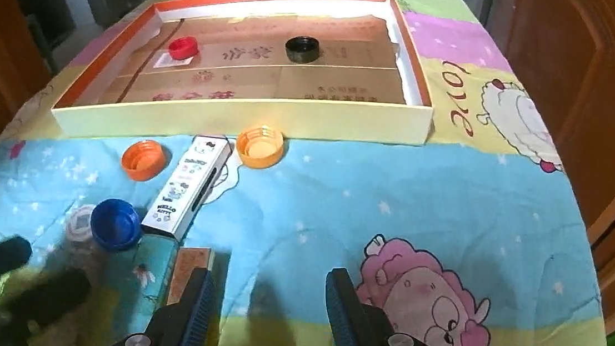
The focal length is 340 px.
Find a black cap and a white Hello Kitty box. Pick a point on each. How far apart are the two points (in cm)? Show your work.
Black cap: at (303, 49), depth ~ 28.3 cm
White Hello Kitty box: at (190, 190), depth ~ 19.9 cm
Difference across the image ~ 14.4 cm
Depth difference = 28.3 - 19.9 = 8.4 cm
Total distance = sqrt(difference across the image**2 + depth difference**2) = sqrt(14.4**2 + 8.4**2) = 16.7 cm
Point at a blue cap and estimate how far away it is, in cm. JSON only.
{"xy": [116, 223], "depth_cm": 19.1}
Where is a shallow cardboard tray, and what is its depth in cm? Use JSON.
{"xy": [245, 118], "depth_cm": 22.4}
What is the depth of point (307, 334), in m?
0.15
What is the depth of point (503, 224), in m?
0.17
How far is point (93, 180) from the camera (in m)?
0.23
